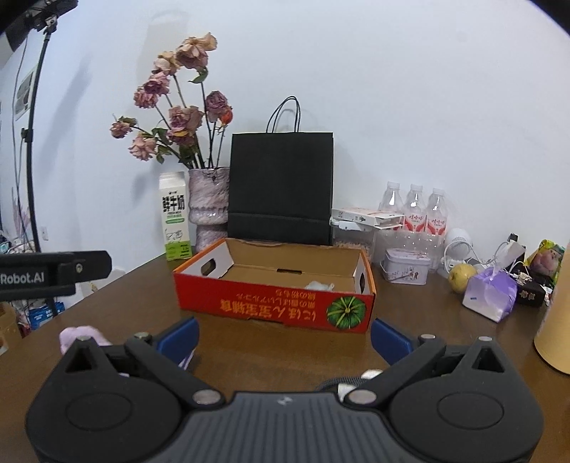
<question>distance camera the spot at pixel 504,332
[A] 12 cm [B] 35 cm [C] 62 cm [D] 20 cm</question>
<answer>B</answer>
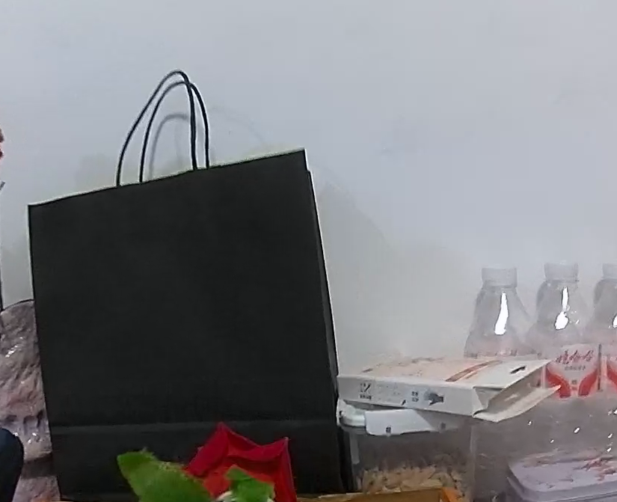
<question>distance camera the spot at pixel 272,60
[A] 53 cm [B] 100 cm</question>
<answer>A</answer>
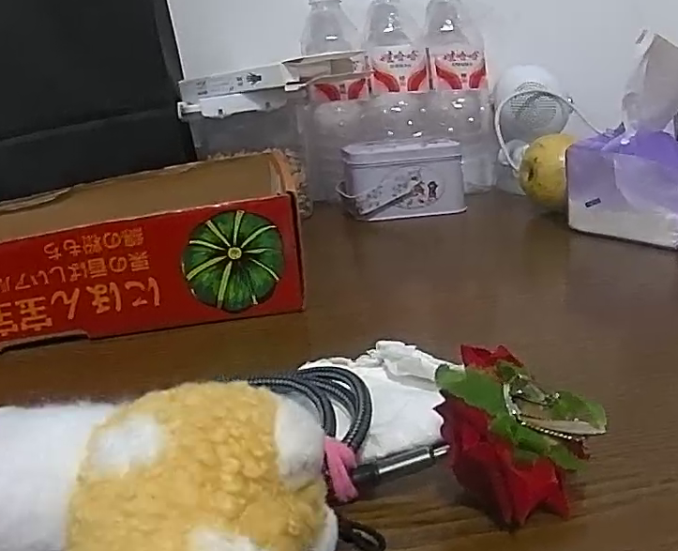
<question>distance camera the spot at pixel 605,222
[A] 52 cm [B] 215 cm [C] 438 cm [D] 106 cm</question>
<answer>A</answer>
